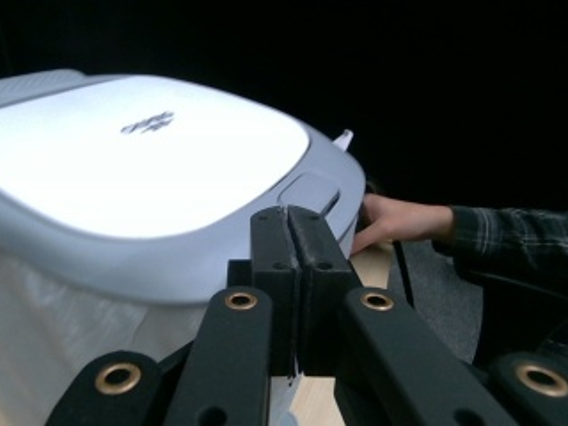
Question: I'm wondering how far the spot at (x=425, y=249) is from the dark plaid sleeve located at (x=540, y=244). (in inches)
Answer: Approx. 53in.

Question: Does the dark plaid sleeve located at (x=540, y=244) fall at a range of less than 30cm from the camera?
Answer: No.

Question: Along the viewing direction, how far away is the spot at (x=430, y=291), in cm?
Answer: Approx. 158cm.

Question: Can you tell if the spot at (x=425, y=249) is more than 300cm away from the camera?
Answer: No.

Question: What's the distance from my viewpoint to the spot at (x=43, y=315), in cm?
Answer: Approx. 13cm.

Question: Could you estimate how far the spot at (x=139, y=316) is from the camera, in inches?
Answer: Approx. 5in.

